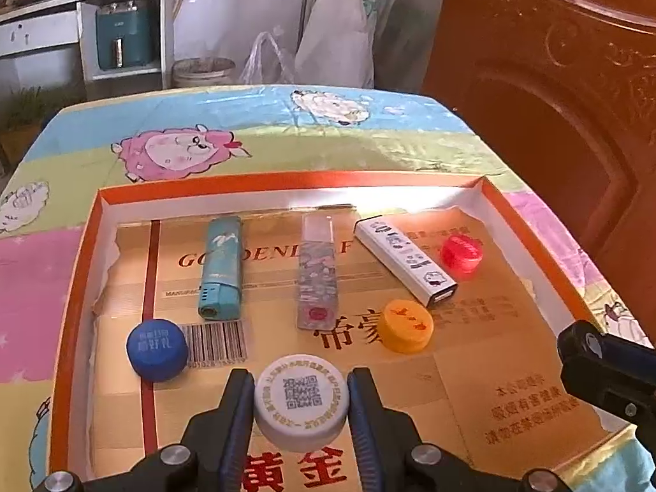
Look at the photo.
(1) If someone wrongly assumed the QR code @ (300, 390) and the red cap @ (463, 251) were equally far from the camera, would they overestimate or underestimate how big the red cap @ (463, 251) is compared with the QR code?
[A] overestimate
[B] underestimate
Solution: [B]
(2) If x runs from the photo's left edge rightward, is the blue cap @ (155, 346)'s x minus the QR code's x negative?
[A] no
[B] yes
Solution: [B]
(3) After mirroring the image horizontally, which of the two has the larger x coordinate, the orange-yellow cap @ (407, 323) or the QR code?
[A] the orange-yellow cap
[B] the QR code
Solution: [B]
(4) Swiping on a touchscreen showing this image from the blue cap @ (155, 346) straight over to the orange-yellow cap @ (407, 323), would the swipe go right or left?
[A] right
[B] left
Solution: [A]
